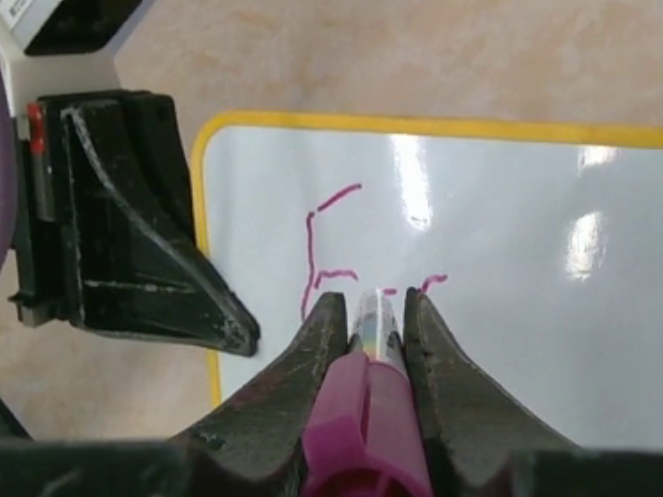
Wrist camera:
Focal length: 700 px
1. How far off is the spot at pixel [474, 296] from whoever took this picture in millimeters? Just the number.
231
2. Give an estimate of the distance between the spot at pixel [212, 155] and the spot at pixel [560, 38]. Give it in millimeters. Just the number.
265
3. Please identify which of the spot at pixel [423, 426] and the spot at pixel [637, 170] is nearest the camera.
spot at pixel [423, 426]
